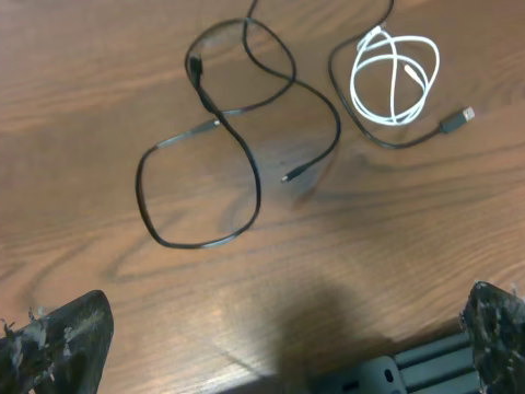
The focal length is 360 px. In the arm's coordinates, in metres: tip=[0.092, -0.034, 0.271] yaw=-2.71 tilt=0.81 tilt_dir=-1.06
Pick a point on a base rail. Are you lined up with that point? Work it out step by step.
Base rail: pixel (415, 367)
Where the gripper would land if lowered vertically: (303, 333)
Offset right in the picture ≈ 0.102 m
Offset up in the picture ≈ -0.028 m
Picture right, in the arm's axes = (cos(yaw), sin(yaw)) = (cos(-2.71), sin(-2.71)) = (-0.908, -0.418)
Picture up, in the arm's axes = (-sin(yaw), cos(yaw)) = (0.418, -0.908)
Move = offset right · picture right + offset up · picture up = 0.102 · (-0.908, -0.418) + (-0.028) · (0.418, -0.908) = (-0.104, -0.017) m
Goal = tip + move = (0.092, -0.034) + (-0.104, -0.017) = (-0.012, -0.051) m
Distance to move = √((-0.104)² + (-0.017)²) = 0.105 m
Lined up (within 0.02 m)? 0.105 ≥ 0.02, so no
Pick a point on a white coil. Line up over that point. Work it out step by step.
White coil: pixel (397, 76)
Where the gripper would land if lowered vertically: (303, 333)
Offset right in the picture ≈ 0.123 m
Offset up in the picture ≈ 0.297 m
Picture right, in the arm's axes = (cos(yaw), sin(yaw)) = (cos(-2.71), sin(-2.71)) = (-0.908, -0.418)
Picture up, in the arm's axes = (-sin(yaw), cos(yaw)) = (0.418, -0.908)
Move = offset right · picture right + offset up · picture up = 0.123 · (-0.908, -0.418) + 0.297 · (0.418, -0.908) = (0.012, -0.321) m
Goal = tip + move = (0.092, -0.034) + (0.012, -0.321) = (0.104, -0.355) m
Distance to move = √(0.012² + (-0.321)²) = 0.321 m
Lined up before moving (within 0.02 m)? 0.321 ≥ 0.02, so no
